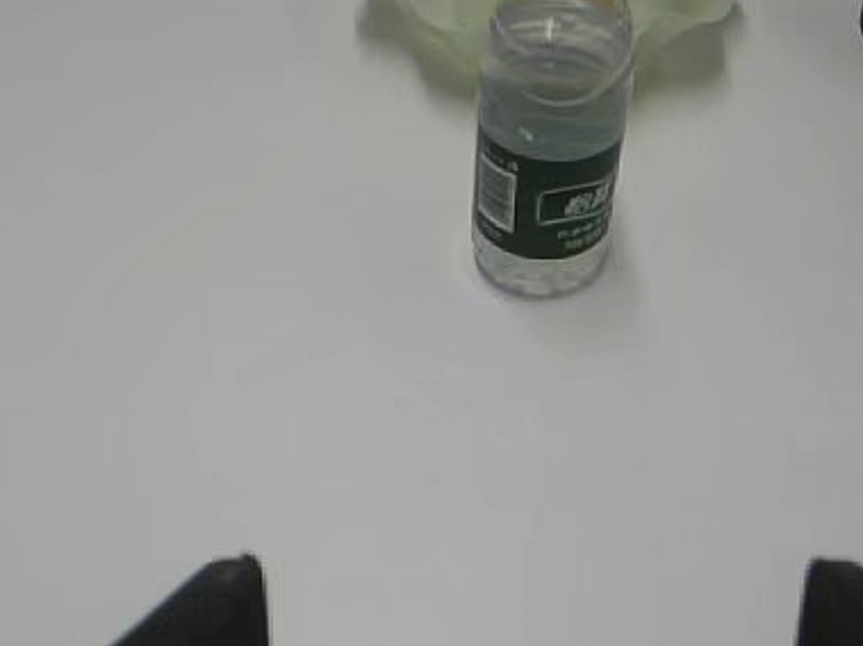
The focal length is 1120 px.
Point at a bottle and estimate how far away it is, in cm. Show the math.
Location: (561, 48)
Endpoints: (481, 68), (628, 87)
Size in pixels = √((628 − 481)² + (87 − 68)²) = 148 px
True size ≈ 5.4 cm
Distance = focal length × true size ÷ size in pixels = 1120 × 5.4 ÷ 148 = 40.9 cm
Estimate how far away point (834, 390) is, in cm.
44.9
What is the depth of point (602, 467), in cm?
41.9
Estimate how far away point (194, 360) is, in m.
0.44
